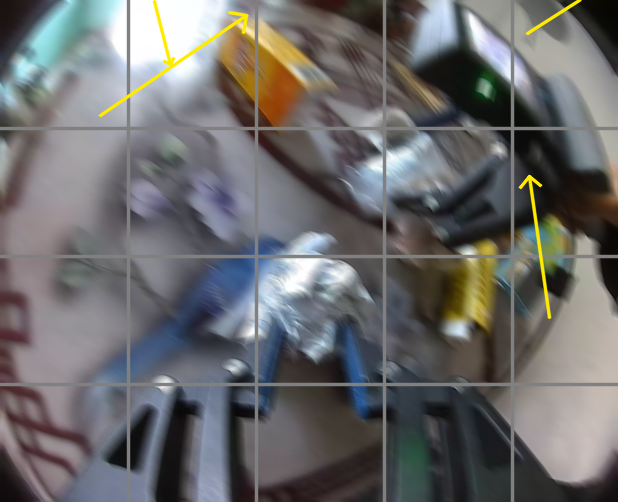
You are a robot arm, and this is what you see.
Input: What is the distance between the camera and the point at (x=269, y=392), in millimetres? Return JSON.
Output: {"estimate_mm": 73}
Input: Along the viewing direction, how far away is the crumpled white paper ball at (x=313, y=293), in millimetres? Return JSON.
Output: {"estimate_mm": 113}
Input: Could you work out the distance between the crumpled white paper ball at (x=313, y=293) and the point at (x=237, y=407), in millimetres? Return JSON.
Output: {"estimate_mm": 63}
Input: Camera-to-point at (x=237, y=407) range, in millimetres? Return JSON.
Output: {"estimate_mm": 64}
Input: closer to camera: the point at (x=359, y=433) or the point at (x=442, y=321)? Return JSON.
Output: {"estimate": "point at (x=359, y=433)"}
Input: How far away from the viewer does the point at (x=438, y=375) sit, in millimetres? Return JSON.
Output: {"estimate_mm": 220}
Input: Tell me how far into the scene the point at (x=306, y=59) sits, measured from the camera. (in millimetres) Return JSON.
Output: {"estimate_mm": 153}
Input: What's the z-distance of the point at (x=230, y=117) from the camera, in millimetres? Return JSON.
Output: {"estimate_mm": 179}
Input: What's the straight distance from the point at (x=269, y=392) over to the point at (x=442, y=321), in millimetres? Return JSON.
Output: {"estimate_mm": 232}
